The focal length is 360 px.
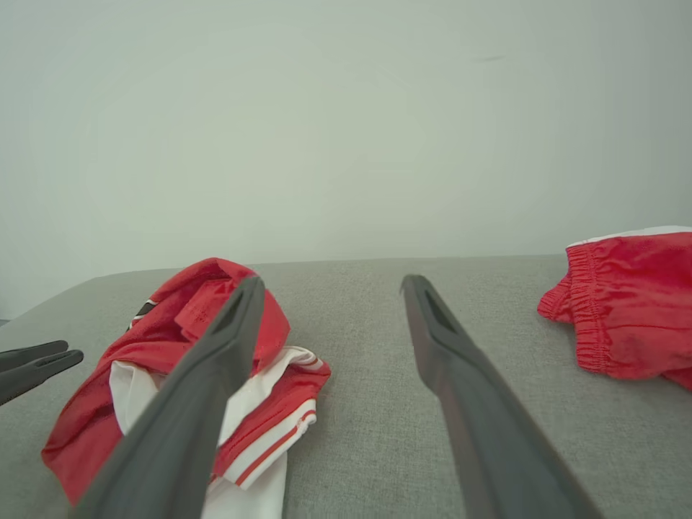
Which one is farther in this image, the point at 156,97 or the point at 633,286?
the point at 156,97

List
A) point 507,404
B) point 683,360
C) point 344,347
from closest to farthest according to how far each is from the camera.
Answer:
1. point 507,404
2. point 683,360
3. point 344,347

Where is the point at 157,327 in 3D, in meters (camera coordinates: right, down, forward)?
(-0.134, 0.049, 0.243)

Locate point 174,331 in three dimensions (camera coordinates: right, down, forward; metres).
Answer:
(-0.123, 0.052, 0.247)

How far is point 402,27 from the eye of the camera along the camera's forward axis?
1.543 ft

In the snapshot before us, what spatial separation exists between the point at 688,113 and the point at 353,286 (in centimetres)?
47.1

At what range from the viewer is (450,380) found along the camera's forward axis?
3.08 inches

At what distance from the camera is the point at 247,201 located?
0.624 meters

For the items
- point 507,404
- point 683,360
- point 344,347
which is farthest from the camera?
point 344,347

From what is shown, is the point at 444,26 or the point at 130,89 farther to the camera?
the point at 130,89

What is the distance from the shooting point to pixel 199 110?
56.9cm

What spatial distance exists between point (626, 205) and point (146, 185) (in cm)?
78.4

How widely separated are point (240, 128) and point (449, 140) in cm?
32.8

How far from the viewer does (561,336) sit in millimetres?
286

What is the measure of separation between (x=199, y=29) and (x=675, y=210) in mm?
730

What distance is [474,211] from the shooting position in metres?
0.557

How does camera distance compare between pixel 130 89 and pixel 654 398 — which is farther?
pixel 130 89

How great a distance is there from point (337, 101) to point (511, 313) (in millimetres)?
383

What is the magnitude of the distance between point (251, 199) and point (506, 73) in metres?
0.427

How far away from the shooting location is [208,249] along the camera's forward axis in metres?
0.686

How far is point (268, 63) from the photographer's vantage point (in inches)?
20.47

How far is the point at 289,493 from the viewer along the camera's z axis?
7.95 inches

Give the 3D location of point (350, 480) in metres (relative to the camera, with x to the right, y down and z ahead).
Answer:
(0.003, 0.127, 0.204)
